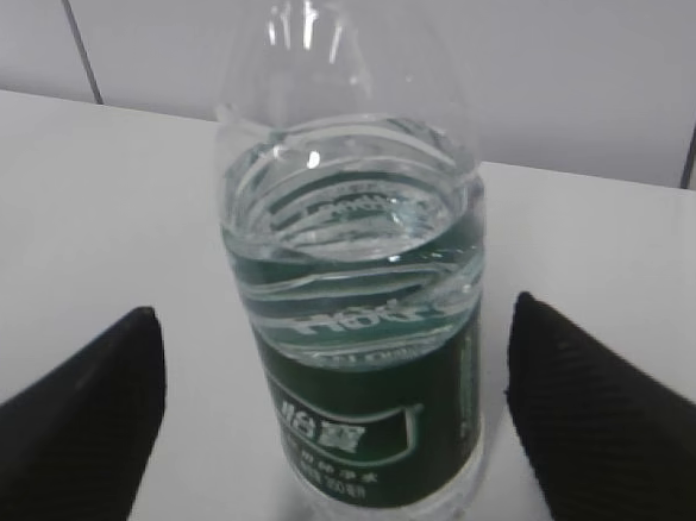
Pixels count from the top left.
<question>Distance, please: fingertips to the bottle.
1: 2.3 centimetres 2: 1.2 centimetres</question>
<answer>2</answer>
